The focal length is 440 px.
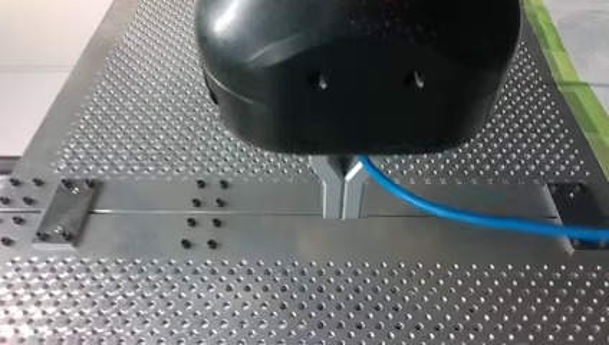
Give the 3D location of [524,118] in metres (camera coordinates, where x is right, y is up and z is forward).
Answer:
(0.317, 0.100, 0.645)

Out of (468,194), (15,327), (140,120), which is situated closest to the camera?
(15,327)

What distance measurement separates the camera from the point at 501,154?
599 mm

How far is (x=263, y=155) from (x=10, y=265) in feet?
1.060

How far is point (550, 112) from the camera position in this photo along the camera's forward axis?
2.141 ft

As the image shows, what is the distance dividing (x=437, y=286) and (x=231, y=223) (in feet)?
0.813

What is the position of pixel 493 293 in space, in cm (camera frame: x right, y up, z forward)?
(19.8, -11.6, 47.1)

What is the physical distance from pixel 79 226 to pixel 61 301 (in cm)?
9.3

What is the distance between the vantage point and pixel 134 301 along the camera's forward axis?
0.467 m

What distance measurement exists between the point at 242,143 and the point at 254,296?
236mm

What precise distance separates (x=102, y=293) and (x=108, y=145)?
0.757 ft

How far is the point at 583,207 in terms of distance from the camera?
1.765 feet

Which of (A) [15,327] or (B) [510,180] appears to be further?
(B) [510,180]

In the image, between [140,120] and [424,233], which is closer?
[424,233]

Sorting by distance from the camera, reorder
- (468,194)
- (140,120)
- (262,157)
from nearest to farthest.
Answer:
(468,194) → (262,157) → (140,120)

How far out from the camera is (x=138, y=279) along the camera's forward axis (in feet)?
1.582

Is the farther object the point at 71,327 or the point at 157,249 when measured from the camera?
the point at 157,249

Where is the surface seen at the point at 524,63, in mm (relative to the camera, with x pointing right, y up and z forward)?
(358, 203, 728)

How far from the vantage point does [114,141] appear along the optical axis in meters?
0.619

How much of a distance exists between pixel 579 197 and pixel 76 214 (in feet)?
2.036

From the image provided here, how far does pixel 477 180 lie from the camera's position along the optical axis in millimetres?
571

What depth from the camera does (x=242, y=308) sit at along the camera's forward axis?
1.513 feet

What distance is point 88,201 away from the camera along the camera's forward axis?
21.50 inches
